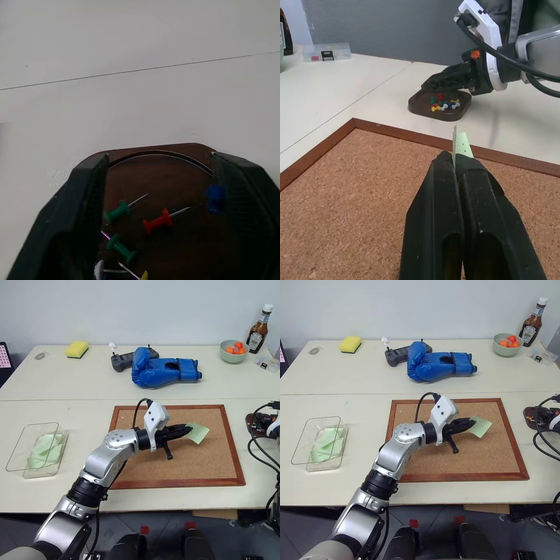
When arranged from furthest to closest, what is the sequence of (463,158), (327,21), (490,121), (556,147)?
(327,21) > (490,121) > (556,147) > (463,158)

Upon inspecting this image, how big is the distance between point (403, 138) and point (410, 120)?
0.058 metres

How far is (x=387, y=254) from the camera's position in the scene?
17.1 centimetres

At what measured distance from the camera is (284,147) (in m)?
0.299

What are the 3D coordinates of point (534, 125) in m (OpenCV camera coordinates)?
(0.170, -0.022, 0.335)

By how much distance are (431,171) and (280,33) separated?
729mm

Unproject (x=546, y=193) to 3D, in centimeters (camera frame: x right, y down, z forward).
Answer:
(12.3, 5.3, 21.7)

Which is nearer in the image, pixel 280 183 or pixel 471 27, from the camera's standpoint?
pixel 280 183

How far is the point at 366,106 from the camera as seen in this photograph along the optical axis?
0.396 metres

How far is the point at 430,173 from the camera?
7.6 centimetres

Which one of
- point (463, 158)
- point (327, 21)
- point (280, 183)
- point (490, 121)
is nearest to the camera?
point (463, 158)

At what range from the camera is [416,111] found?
0.366 m

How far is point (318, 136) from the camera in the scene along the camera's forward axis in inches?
12.54

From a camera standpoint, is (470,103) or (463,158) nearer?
(463,158)

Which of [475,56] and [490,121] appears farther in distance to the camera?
[490,121]

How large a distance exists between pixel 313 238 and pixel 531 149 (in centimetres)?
25.6

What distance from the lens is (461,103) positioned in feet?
1.214

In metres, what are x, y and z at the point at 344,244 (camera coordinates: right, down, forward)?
(-0.057, 0.080, 0.179)

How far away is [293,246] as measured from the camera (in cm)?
17.8

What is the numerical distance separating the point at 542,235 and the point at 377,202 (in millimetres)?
143

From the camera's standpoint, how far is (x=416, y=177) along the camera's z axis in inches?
9.41

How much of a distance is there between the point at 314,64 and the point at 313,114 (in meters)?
0.286

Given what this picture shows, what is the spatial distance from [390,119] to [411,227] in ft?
0.989
